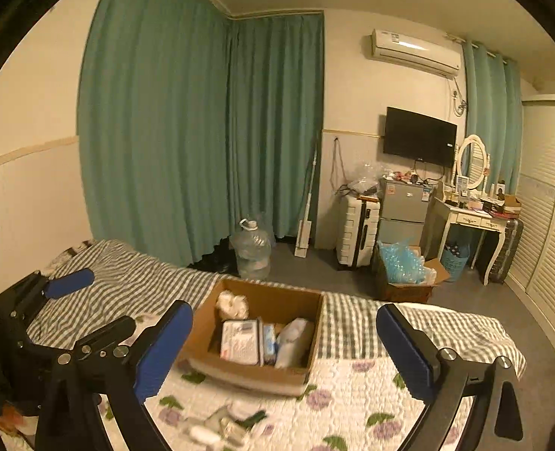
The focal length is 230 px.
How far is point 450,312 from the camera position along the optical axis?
0.49 metres

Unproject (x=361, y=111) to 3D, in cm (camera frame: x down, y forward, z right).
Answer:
(-101.2, 176.9, 71.9)

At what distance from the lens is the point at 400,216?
1.62m

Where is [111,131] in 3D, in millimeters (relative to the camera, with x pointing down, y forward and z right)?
(-478, 862, -823)

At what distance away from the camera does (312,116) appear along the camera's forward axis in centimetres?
195.9

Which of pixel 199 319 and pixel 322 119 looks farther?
pixel 322 119

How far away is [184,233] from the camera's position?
163.6 cm

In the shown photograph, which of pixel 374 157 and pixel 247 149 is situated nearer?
pixel 374 157

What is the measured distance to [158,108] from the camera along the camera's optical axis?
1.15m

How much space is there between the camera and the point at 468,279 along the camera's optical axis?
1612 millimetres

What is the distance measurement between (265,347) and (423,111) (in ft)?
7.18

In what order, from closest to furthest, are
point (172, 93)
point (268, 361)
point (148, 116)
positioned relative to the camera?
point (268, 361), point (148, 116), point (172, 93)

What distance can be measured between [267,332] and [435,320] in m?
0.44

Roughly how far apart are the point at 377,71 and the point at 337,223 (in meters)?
1.50

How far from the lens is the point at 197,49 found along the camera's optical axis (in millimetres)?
1335

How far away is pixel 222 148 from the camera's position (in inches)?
80.52

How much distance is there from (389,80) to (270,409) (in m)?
2.30

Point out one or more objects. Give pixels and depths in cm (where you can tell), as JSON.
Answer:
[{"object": "floral quilt", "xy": [361, 417], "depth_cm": 27.8}, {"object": "open cardboard box", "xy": [225, 366], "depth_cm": 30.5}, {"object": "water jug", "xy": [251, 250]}, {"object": "suitcase", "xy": [356, 231], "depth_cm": 172.4}, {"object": "dressing table", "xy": [473, 221], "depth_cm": 140.6}, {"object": "checked blanket", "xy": [134, 278], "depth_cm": 61.6}]
